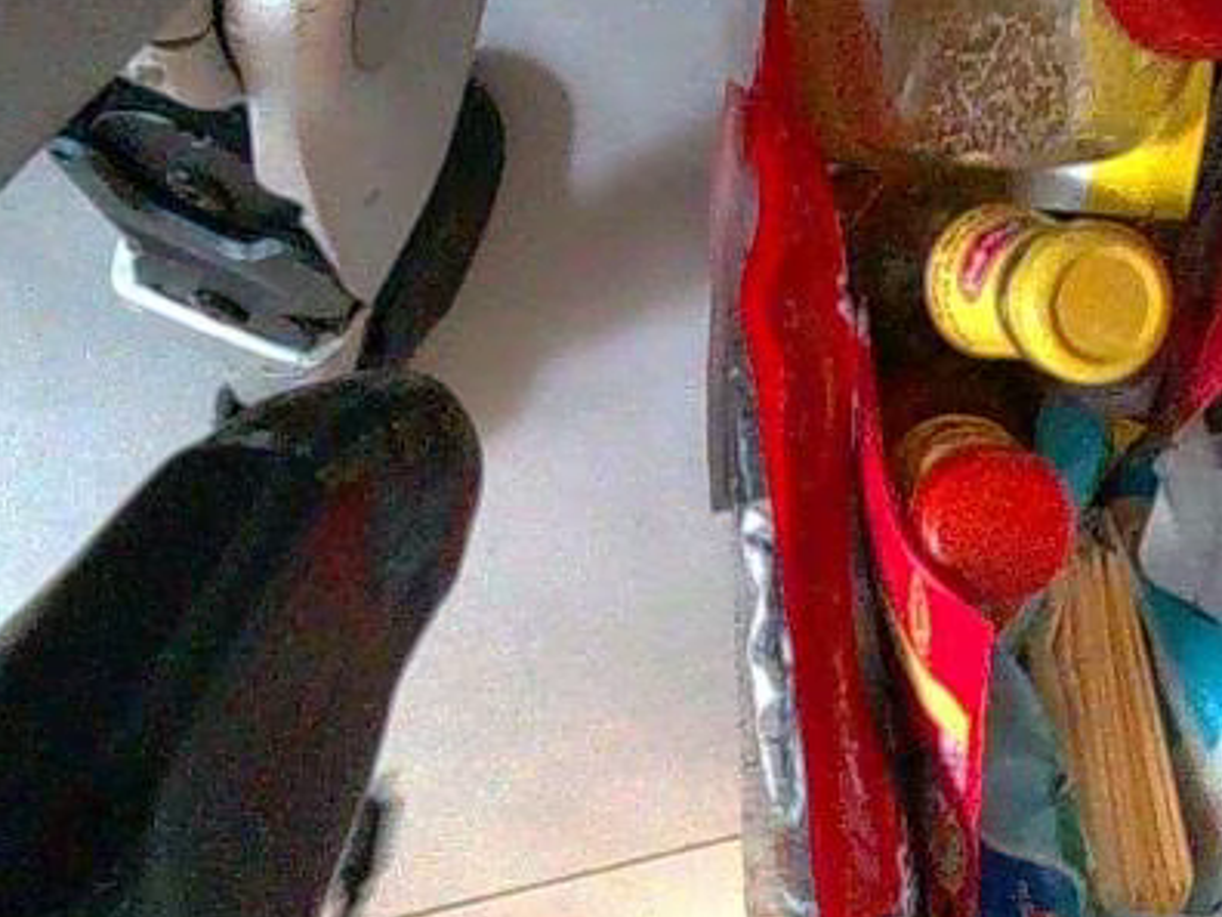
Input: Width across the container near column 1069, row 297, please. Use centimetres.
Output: 2.7 cm
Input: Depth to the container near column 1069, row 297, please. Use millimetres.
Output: 231 mm
